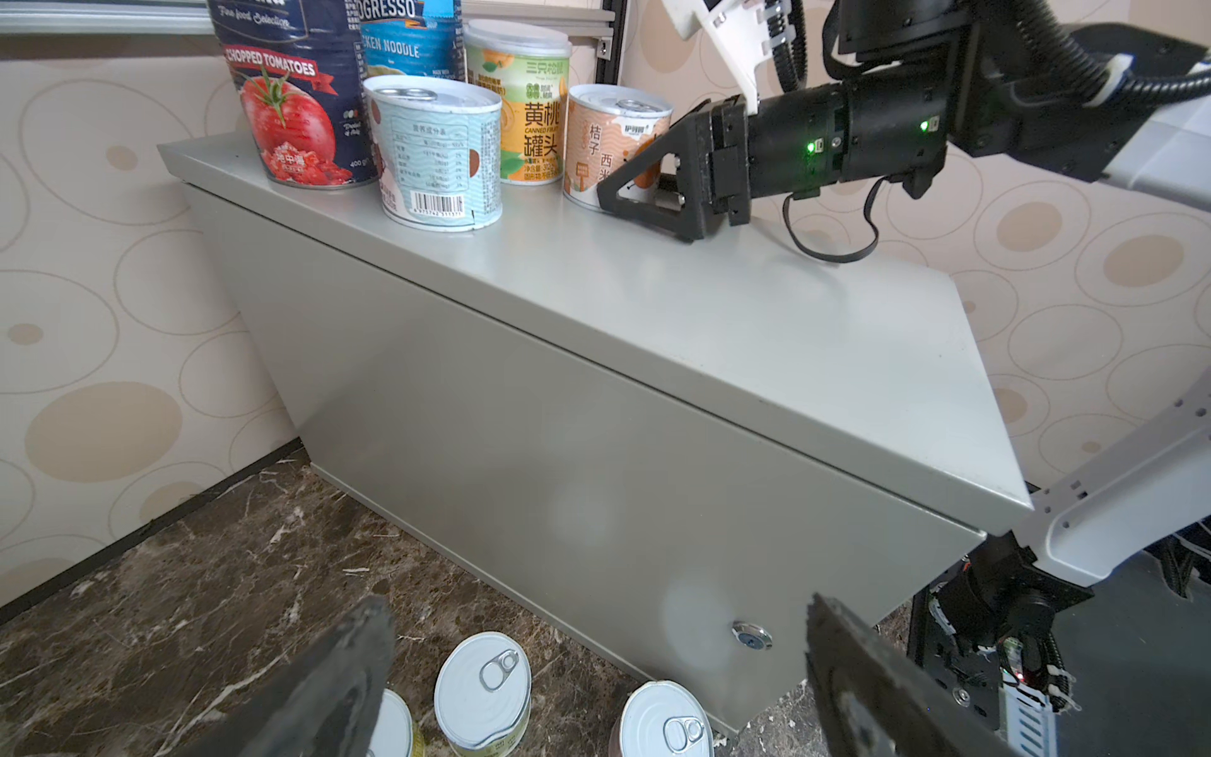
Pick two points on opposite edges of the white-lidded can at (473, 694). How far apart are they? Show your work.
Physical size ~ 7.4 cm
Edge pixels: (434, 694), (530, 694)
Size in the image = 530 - 434 = 96 px
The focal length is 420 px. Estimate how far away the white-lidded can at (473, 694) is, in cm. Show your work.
Depth = focal length * physical size / size in the image = 420 * 7.4 / 96 = 32.4 cm
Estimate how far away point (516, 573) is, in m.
0.41
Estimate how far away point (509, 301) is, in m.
0.22
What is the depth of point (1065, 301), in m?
0.55
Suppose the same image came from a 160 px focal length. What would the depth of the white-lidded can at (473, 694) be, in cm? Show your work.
Depth = focal length * physical size / size in the image = 160 * 7.4 / 96 = 12.3 cm
